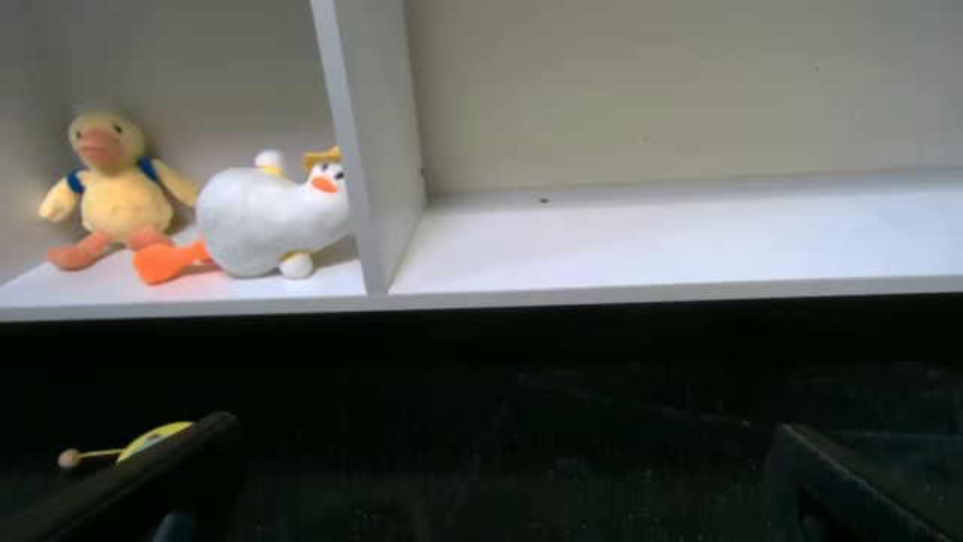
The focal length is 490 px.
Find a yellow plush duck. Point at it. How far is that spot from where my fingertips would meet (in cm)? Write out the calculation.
Where the fingertips would meet: at (480, 427), depth: about 9.9 cm
Yellow plush duck: at (115, 190), depth: about 40.7 cm
Forward = object depth - fingertip depth = 40.7 - 9.9 = 30.8 cm
Right of the fingertips: about -30.3 cm
Down from the fingertips: about -10.1 cm
Distance = sqrt(forward^2 + right^2 + down^2) = sqrt(30.8^2 + (-30.3)^2 + (-10.1)^2) = 44.4 cm
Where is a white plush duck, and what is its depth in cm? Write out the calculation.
Location: (273, 219)
Opposite edges: (238, 169), (243, 275)
Size in pixels = sqrt((243 - 238)^2 + (275 - 169)^2) = 106 px
Physical size: about 7.5 cm
Distance = focal length * physical size / size in pixels = 490 * 7.5 / 106 = 34.7 cm
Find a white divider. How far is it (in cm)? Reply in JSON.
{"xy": [363, 38], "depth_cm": 29.3}
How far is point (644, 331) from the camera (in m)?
0.401
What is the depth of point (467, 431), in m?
0.328
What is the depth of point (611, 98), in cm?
44.7
